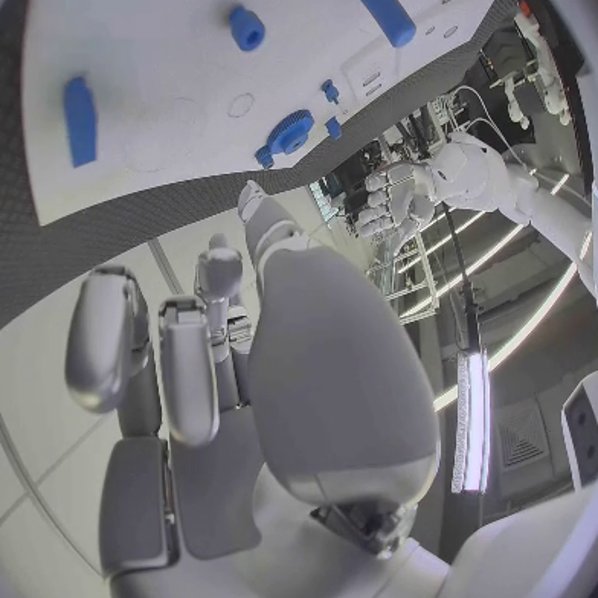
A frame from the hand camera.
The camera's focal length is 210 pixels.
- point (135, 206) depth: 15.3 cm.
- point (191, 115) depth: 10.6 cm.
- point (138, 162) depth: 10.6 cm.
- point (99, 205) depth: 11.0 cm.
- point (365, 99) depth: 24.3 cm.
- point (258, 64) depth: 10.1 cm.
